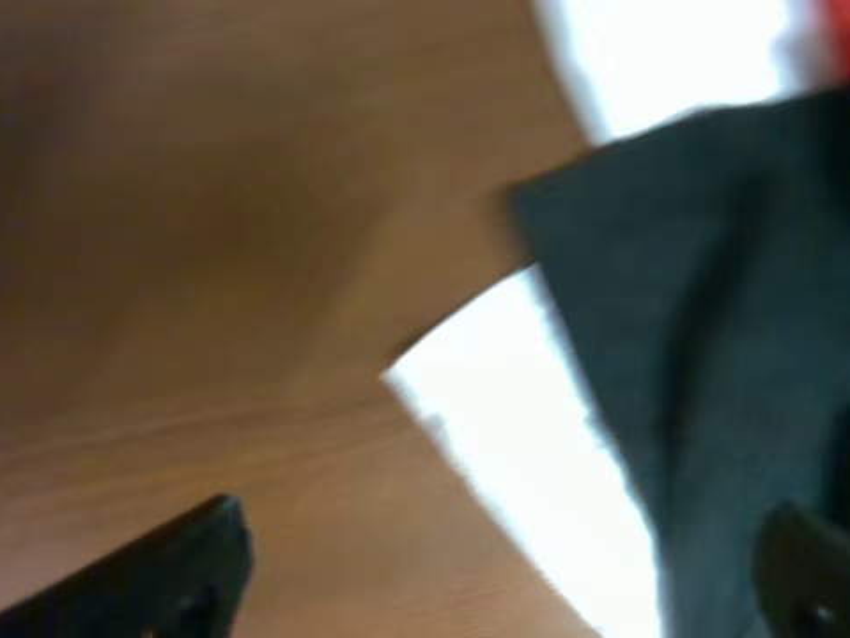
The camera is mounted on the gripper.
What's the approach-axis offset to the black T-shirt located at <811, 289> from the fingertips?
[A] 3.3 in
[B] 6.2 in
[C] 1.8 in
B

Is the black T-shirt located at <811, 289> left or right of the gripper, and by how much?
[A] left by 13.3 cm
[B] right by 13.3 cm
B

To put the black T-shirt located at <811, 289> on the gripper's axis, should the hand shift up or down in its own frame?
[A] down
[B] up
A

